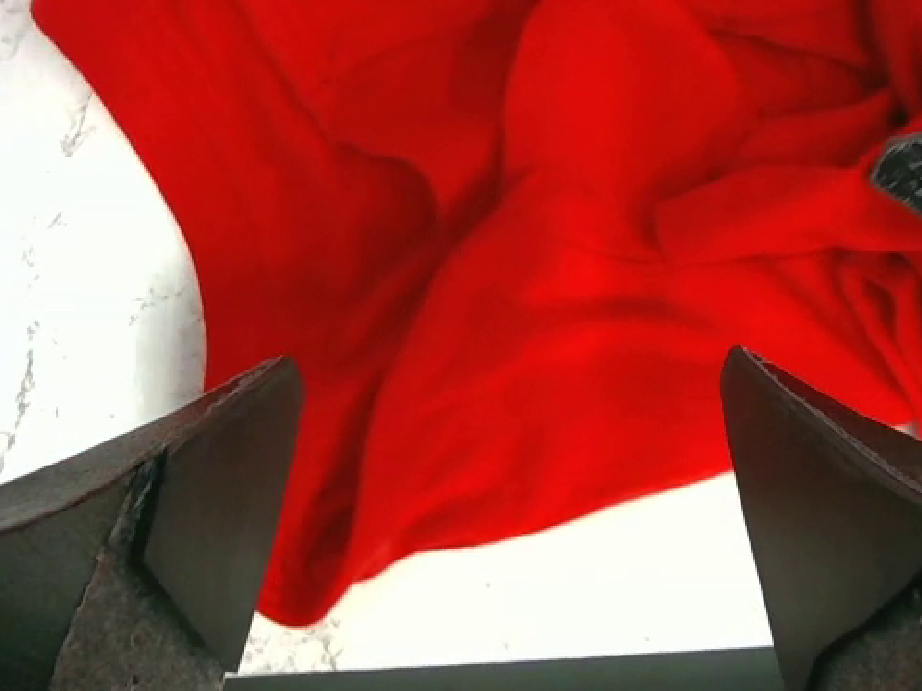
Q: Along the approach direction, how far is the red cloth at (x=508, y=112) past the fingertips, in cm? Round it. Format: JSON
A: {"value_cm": 9}
